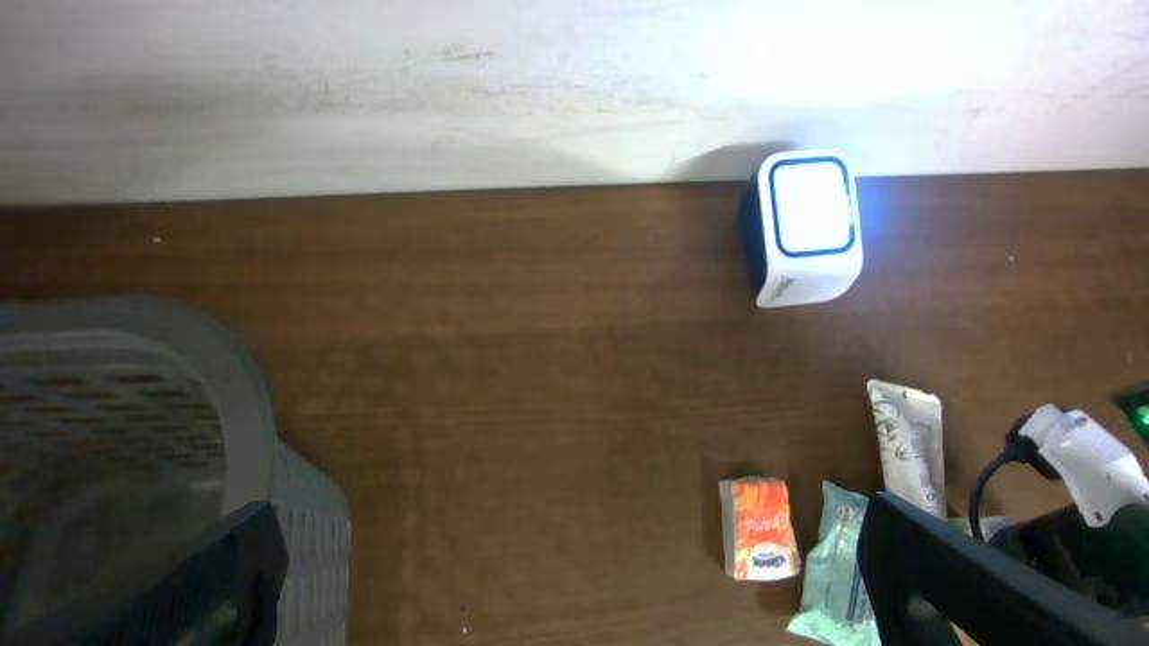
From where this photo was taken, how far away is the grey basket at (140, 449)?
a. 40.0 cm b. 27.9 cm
a
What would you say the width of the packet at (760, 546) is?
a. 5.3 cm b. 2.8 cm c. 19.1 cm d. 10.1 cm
a
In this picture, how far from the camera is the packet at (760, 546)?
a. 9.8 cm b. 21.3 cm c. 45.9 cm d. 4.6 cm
c
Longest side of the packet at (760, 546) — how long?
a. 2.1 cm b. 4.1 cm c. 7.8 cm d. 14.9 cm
c
